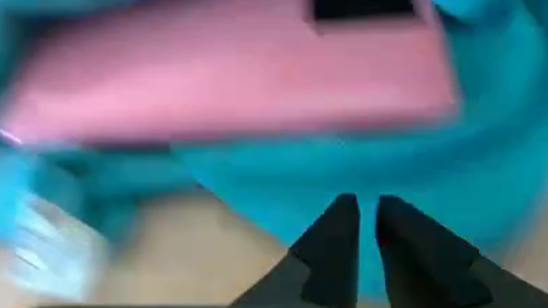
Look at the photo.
In the real world, how wide is the white paper care tag at pixel 62,250? Answer in m. Round it. Reply in plain English. My estimate is 0.03 m.
Measure the straight-line distance from the pink phone at pixel 236,60 to the white paper care tag at pixel 62,250. Answer in m. Round it. Reply in plain English. Best guess: 0.09 m.
What distance is the pink phone from the camera at? Answer in m. Round it. Reply in plain English. That's 0.16 m.
